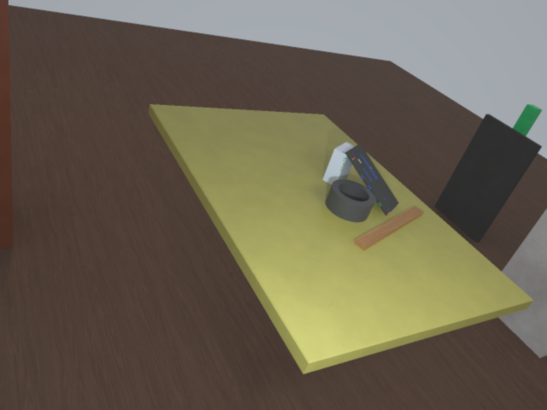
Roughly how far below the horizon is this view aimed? 32°
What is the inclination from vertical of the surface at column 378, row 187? 58°
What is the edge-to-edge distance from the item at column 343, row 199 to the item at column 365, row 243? 36 mm
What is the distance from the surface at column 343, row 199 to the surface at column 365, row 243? 116 mm
